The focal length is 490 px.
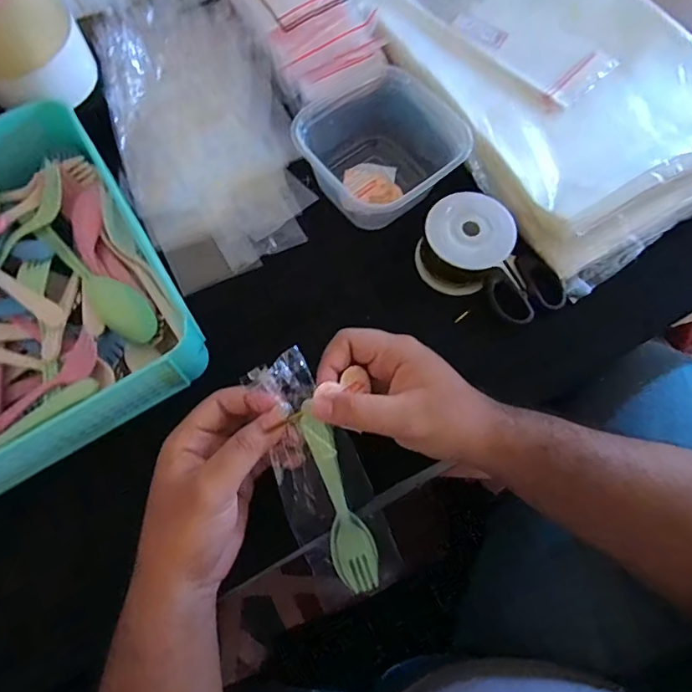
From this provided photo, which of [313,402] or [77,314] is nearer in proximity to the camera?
[313,402]

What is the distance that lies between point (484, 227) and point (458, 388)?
5.34 inches

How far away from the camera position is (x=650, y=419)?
442mm

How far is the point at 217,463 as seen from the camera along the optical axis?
11.04 inches

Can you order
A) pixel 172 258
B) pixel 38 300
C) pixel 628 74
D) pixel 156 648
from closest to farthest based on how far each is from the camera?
pixel 156 648 → pixel 38 300 → pixel 172 258 → pixel 628 74

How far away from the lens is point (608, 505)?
13.41 inches

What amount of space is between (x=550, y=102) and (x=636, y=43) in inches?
3.95

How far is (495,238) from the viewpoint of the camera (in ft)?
1.231

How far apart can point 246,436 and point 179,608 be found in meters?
0.108

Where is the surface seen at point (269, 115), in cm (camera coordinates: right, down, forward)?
(-7.3, -21.6, 44.6)

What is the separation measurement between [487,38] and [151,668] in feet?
1.832

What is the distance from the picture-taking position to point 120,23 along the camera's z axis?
41.6 cm

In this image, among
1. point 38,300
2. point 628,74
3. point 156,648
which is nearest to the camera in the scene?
point 156,648

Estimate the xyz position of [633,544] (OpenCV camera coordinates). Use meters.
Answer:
(0.193, 0.134, 0.349)

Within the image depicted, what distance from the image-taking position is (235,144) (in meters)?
0.440

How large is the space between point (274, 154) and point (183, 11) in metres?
0.169

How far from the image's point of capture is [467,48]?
1.474ft

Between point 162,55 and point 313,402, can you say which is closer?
point 313,402

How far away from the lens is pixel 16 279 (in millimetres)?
347

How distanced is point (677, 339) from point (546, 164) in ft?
1.788

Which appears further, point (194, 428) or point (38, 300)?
point (38, 300)

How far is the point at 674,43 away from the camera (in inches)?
17.55

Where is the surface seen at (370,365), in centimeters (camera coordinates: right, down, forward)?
(1.5, 1.2, 32.9)
